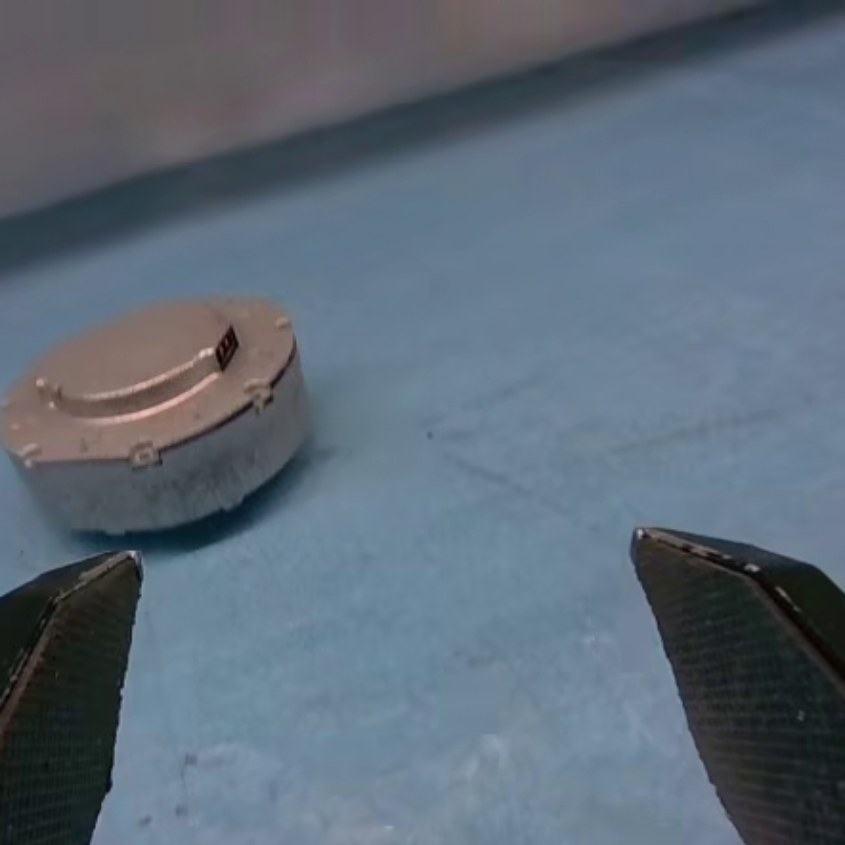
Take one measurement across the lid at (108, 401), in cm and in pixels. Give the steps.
Physical size ≈ 9.7 cm
Endpoints: (6, 449), (287, 319)
Size in the image = sqrt((287 - 6)^2 + (449 - 319)^2) = 310 px
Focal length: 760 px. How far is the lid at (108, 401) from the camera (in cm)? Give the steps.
Distance = focal length * physical size / size in the image = 760 * 9.7 / 310 = 23.8 cm
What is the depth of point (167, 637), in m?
0.206
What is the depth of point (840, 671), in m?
0.066
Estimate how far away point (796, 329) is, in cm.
26.4
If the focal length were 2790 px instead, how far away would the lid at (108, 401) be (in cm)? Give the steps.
Distance = focal length * physical size / size in the image = 2790 * 9.7 / 310 = 87.3 cm
